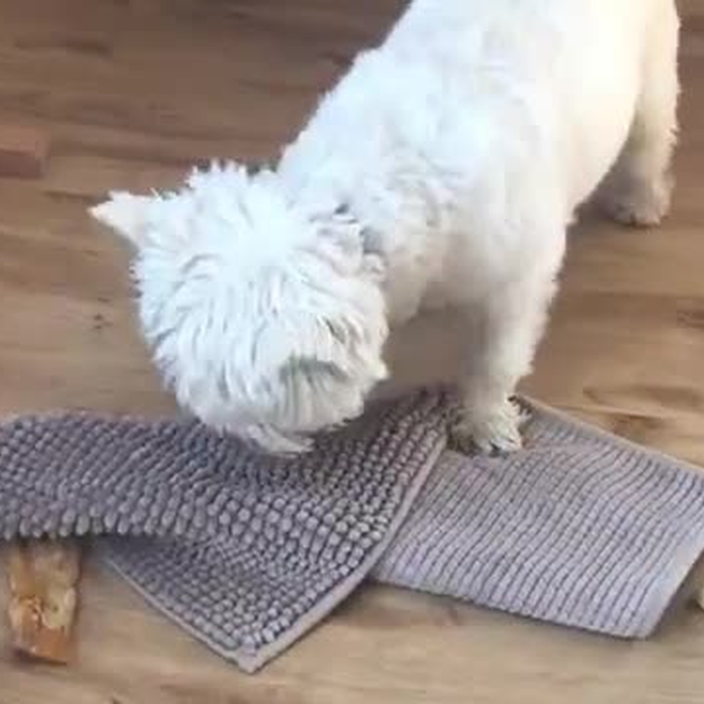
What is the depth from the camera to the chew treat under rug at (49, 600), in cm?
166.2
